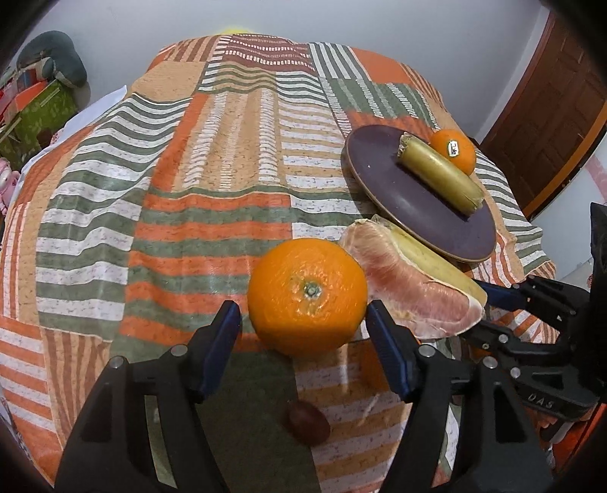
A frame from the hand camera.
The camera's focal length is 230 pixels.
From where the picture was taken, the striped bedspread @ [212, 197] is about sixteen centimetres away.
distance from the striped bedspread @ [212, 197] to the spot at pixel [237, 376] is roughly twelve centimetres
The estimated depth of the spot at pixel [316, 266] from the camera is ten centimetres.
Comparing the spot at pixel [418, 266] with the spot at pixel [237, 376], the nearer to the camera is the spot at pixel [237, 376].
